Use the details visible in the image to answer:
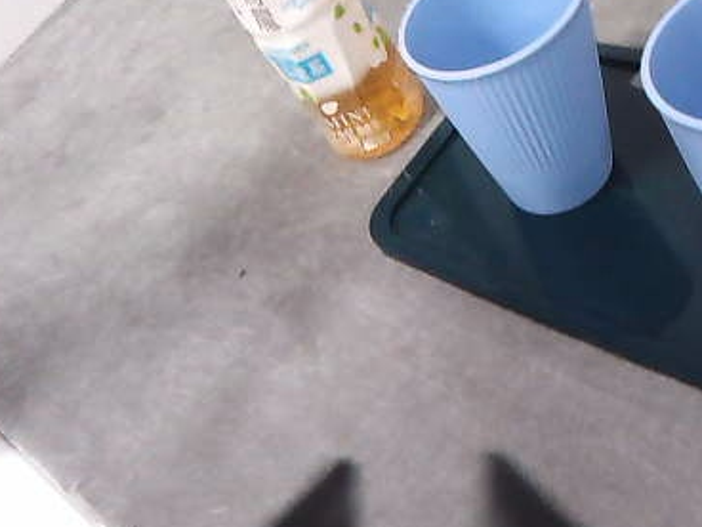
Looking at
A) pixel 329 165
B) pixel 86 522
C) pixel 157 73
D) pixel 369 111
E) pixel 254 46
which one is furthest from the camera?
pixel 157 73

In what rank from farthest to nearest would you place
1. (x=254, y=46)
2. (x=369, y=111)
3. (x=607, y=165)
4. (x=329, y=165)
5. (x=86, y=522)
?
(x=254, y=46), (x=329, y=165), (x=369, y=111), (x=86, y=522), (x=607, y=165)

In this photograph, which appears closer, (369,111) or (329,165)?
(369,111)

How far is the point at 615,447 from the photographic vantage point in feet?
1.11

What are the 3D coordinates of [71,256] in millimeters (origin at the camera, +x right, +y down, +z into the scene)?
(-191, -4, 609)

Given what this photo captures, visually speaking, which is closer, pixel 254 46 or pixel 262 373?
pixel 262 373

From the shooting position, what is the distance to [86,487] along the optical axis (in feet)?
1.53

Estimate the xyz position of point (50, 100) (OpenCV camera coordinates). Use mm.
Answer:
(-257, -140, 767)

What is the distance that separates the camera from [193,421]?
460 millimetres

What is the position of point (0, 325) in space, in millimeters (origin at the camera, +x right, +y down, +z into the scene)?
(-234, 42, 598)

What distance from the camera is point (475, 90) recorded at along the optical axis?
349 millimetres

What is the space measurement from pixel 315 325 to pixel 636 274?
17.1 cm

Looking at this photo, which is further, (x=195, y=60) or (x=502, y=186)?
(x=195, y=60)

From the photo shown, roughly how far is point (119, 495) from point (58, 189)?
0.30 m

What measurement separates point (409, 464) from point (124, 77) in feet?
1.55

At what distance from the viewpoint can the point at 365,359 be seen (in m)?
0.43

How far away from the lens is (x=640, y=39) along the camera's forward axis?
467mm

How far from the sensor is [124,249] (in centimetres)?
58.3

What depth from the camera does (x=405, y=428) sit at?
0.39 meters

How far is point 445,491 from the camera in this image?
36.4cm

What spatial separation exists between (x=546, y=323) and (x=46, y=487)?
0.29m

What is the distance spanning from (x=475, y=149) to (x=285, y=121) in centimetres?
21.9

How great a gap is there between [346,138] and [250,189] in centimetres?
8.6
